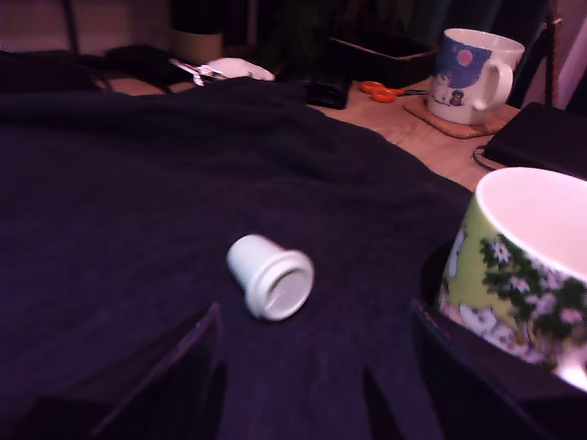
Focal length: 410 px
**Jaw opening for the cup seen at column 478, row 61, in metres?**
0.078 metres

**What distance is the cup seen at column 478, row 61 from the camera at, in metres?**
0.399 metres

